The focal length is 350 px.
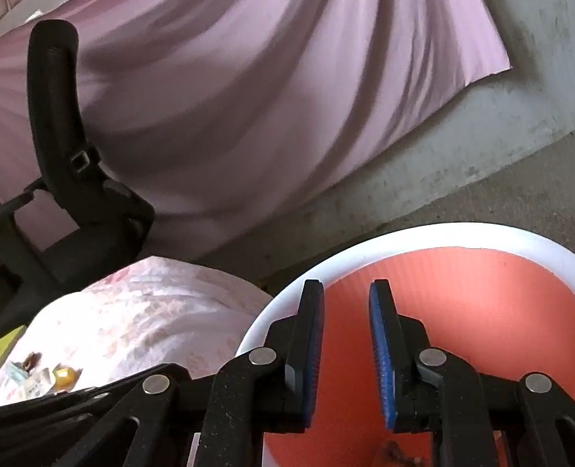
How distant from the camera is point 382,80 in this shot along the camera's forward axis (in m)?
0.978

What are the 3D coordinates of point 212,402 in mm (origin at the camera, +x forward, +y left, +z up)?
(68, 17, -36)

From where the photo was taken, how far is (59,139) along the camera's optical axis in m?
0.594

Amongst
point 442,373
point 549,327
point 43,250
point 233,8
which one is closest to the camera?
point 442,373

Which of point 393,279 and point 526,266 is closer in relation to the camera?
point 526,266

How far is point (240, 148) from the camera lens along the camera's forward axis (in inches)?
41.20

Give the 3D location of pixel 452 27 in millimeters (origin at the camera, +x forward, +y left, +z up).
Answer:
(922, -538, 689)

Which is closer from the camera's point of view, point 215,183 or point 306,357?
point 306,357

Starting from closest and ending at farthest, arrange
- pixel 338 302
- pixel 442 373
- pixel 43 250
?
1. pixel 442 373
2. pixel 338 302
3. pixel 43 250

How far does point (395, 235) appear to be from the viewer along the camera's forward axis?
12.93 inches

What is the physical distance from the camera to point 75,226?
102.1 cm

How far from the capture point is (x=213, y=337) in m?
0.300

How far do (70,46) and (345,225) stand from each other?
104.2cm

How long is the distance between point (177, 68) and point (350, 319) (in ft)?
3.002

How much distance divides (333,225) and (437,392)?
3.830 ft

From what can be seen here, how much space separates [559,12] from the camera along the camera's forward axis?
90.4 cm

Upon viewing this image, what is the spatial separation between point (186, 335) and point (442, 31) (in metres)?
1.149

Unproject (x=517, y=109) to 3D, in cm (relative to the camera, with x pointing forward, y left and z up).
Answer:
(108.7, -89.4, 47.7)

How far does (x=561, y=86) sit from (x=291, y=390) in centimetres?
164.5

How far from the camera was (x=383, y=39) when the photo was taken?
3.004 ft

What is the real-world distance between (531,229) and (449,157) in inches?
16.53

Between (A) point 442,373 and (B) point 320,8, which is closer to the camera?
(A) point 442,373

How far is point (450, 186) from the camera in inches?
47.40
